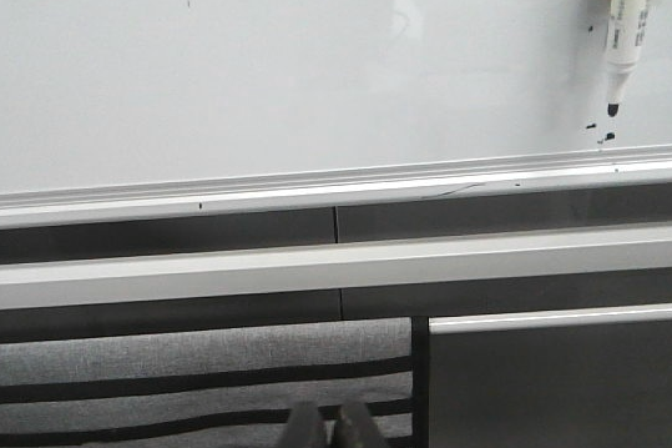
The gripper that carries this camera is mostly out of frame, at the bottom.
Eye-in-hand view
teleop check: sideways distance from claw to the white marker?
right: 128 millimeters
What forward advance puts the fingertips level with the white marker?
approx. 178 millimeters
